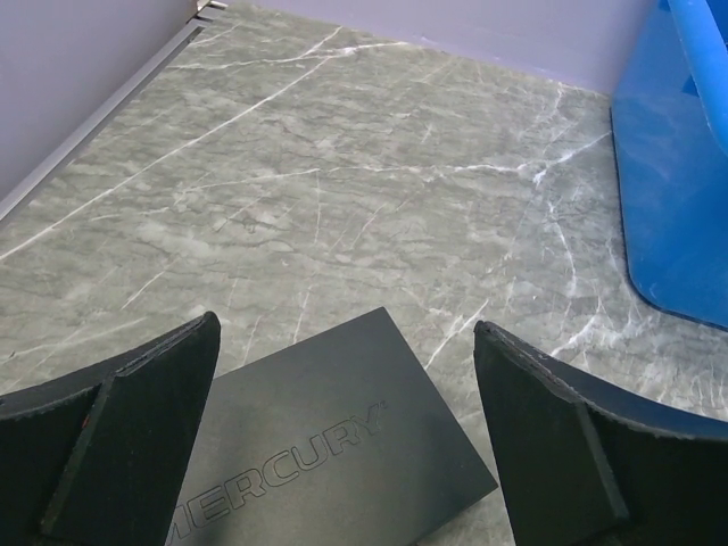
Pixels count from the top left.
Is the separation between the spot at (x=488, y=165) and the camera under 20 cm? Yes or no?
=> No.
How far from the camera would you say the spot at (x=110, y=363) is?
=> I'd say 10.1 cm.
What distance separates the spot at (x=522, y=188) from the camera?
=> Depth: 33.9 cm.
